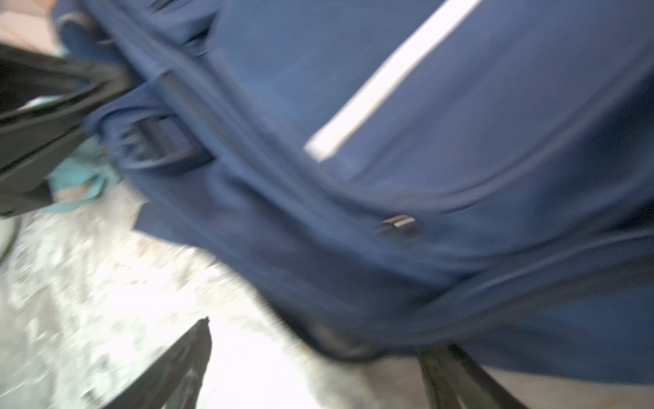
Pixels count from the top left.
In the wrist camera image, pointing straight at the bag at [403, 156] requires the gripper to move up.
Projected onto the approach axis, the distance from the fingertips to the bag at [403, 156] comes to 2.6 cm.
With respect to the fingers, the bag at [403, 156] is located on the right.
